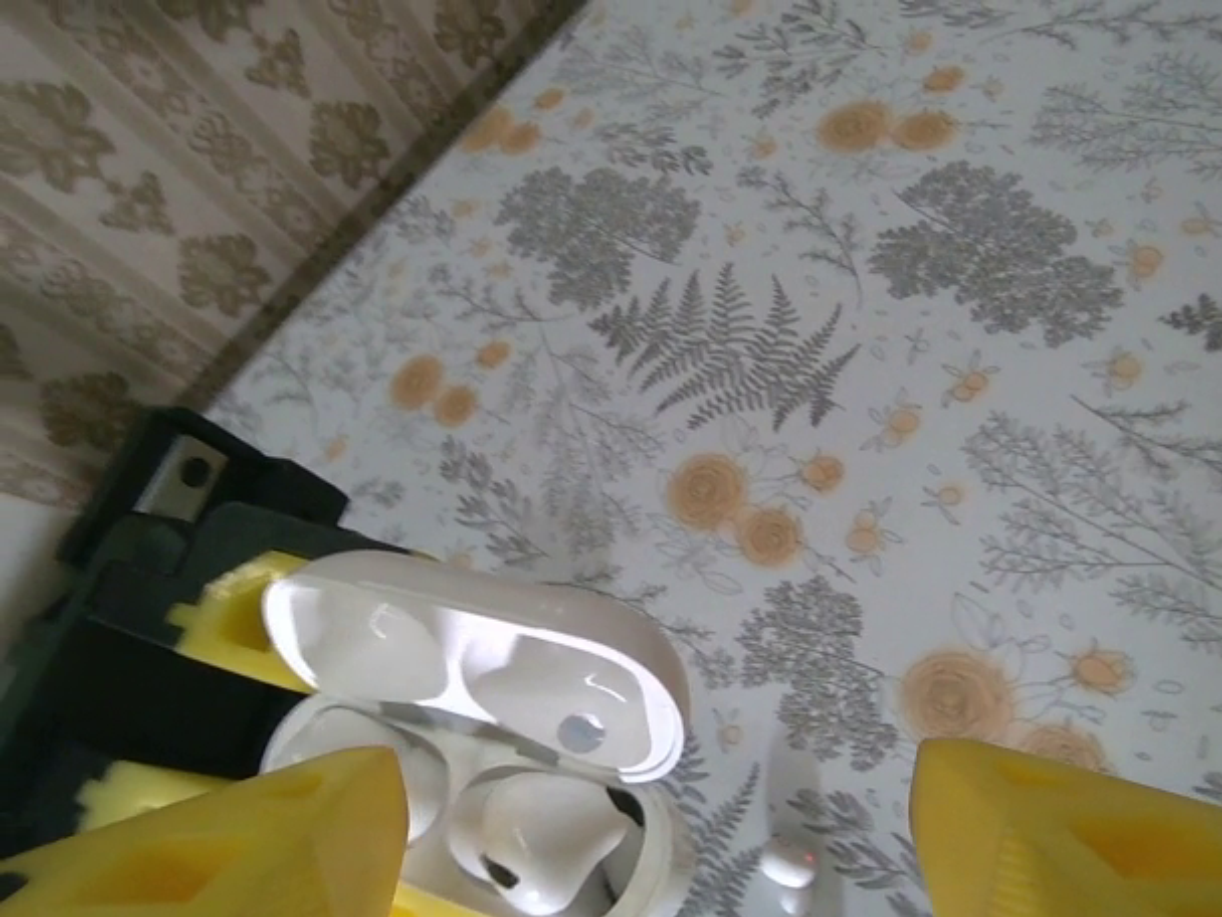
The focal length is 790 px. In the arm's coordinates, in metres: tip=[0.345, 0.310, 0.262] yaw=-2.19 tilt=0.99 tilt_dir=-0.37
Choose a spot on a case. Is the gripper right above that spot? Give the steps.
Case: pixel (674, 857)
Going straight down, the gripper lands at: (658, 781)
Offset right in the image ~ -0.002 m
Offset up in the image ~ -0.008 m
Image right, in the arm's axes = (cos(yaw), sin(yaw)) = (cos(-2.19), sin(-2.19)) = (-0.580, -0.814)
Image up, in the arm's axes = (-sin(yaw), cos(yaw)) = (0.814, -0.580)
Move = offset right * image right + offset up * image up = -0.002 * (-0.580, -0.814) + (-0.008) * (0.814, -0.580) = (-0.005, 0.006) m
New position = tip + move = (0.345, 0.310) + (-0.005, 0.006) = (0.340, 0.316) m
Length of the move = sqrt((-0.005)**2 + 0.006**2) = 0.008 m
Lined up (within 0.02 m)? 0.008 < 0.02, so yes
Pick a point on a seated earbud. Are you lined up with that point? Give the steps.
Seated earbud: pixel (533, 829)
Going straight down, the gripper lands at: (658, 781)
Offset right in the image ~ -0.016 m
Offset up in the image ~ -0.005 m
Image right, in the arm's axes = (cos(yaw), sin(yaw)) = (cos(-2.19), sin(-2.19)) = (-0.580, -0.814)
Image up, in the arm's axes = (-sin(yaw), cos(yaw)) = (0.814, -0.580)
Move = offset right * image right + offset up * image up = -0.016 * (-0.580, -0.814) + (-0.005) * (0.814, -0.580) = (0.005, 0.016) m
New position = tip + move = (0.345, 0.310) + (0.005, 0.016) = (0.350, 0.326) m
Length of the move = sqrt(0.005**2 + 0.016**2) = 0.017 m
Lined up (within 0.02 m)? 0.017 < 0.02, so yes
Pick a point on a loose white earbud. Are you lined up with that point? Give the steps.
Loose white earbud: pixel (786, 863)
Going straight down, the gripper lands at: (658, 781)
Offset right in the image ~ -0.033 m, after correcting for the viewing angle (in raw pixels, the point is right of the landing spot)
Offset up in the image ~ 0.002 m
Image right, in the arm's axes = (cos(yaw), sin(yaw)) = (cos(-2.19), sin(-2.19)) = (-0.580, -0.814)
Image up, in the arm's axes = (-sin(yaw), cos(yaw)) = (0.814, -0.580)
Move = offset right * image right + offset up * image up = -0.033 * (-0.580, -0.814) + 0.002 * (0.814, -0.580) = (0.021, 0.026) m
New position = tip + move = (0.345, 0.310) + (0.021, 0.026) = (0.366, 0.336) m
Length of the move = sqrt(0.021**2 + 0.026**2) = 0.033 m
Lined up (within 0.02 m)? 0.033 >= 0.02, so no
